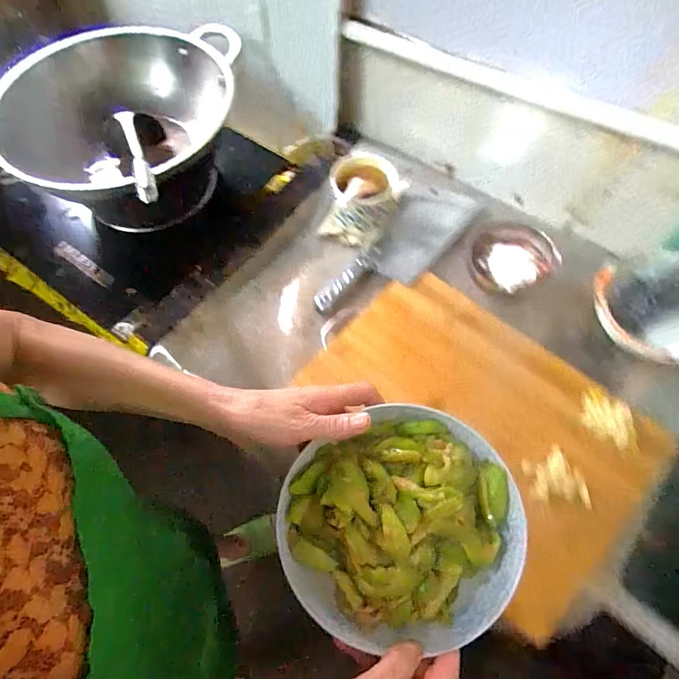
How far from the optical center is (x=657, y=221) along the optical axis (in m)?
0.562

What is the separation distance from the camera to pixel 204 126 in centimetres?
71.0

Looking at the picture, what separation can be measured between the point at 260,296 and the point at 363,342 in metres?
0.160

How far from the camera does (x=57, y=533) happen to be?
0.202 m

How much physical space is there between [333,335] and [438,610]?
1.133 feet

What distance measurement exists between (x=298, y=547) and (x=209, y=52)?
27.54 inches

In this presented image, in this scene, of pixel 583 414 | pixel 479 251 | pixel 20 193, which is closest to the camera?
pixel 583 414

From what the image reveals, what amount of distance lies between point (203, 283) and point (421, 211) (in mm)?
350

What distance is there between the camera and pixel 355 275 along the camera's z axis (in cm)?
60.0

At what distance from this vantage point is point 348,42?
0.646 metres

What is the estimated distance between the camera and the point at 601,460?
1.547 feet

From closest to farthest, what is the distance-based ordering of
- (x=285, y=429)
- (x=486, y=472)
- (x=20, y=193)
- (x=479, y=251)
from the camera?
(x=285, y=429)
(x=486, y=472)
(x=479, y=251)
(x=20, y=193)

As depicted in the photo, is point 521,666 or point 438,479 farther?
point 521,666

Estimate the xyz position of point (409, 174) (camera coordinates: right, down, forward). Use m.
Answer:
(0.105, -0.252, 0.698)

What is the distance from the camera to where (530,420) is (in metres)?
0.514

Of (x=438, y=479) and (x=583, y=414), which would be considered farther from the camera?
(x=583, y=414)

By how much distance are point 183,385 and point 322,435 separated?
11.8 centimetres

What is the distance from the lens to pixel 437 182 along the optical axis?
712 millimetres

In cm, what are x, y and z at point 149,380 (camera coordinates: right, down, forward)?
(-15.7, 3.5, 33.0)

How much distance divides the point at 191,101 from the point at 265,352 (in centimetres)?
43.3

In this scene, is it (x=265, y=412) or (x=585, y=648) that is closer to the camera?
(x=265, y=412)

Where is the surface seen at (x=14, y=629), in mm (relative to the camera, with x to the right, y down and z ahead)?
(-144, 128, 161)

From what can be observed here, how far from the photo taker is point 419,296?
1.875ft
